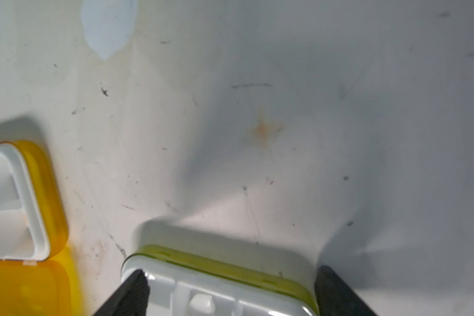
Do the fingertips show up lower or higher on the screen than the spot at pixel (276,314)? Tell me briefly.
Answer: The fingertips are higher in the photo.
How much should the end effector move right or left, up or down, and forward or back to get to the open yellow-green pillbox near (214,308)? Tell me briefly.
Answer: The move is 6mm to the left, 23mm down and 1mm forward.
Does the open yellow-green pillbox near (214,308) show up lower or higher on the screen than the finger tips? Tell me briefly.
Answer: In the picture, the open yellow-green pillbox near (214,308) appears lower than the finger tips.
